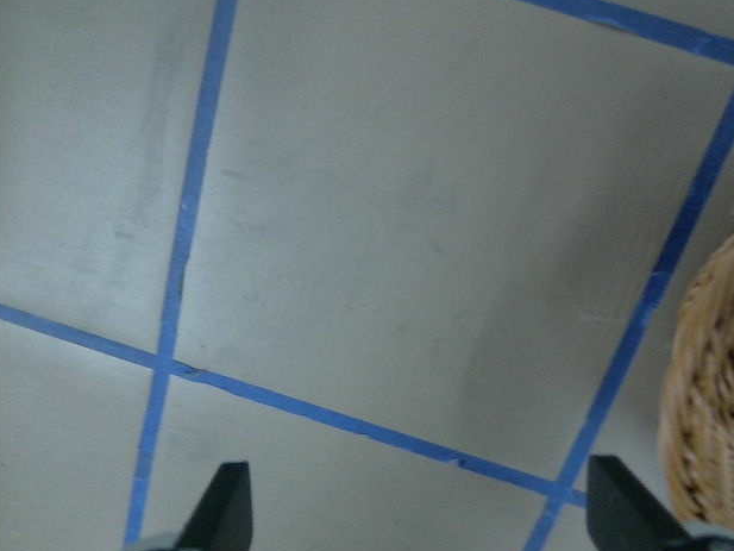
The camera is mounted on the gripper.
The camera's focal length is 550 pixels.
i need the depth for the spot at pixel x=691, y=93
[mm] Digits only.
243
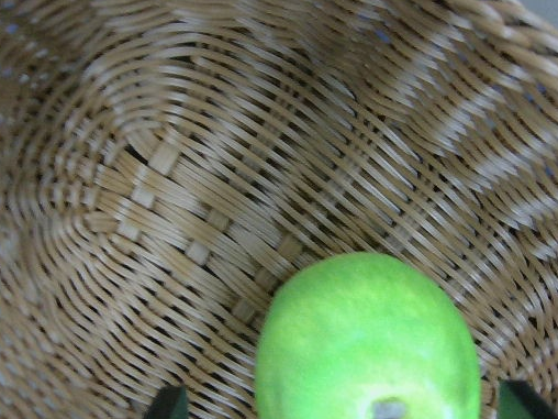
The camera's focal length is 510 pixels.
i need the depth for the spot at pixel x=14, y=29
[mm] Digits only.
177
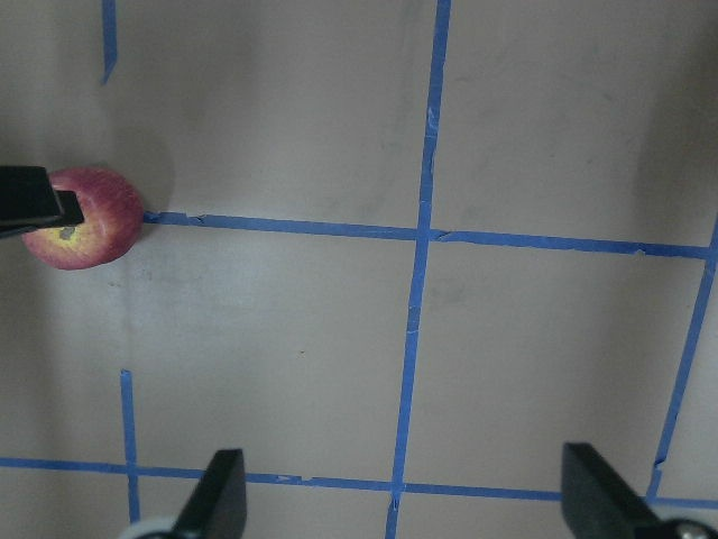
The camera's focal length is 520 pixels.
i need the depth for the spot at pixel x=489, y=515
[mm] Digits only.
490
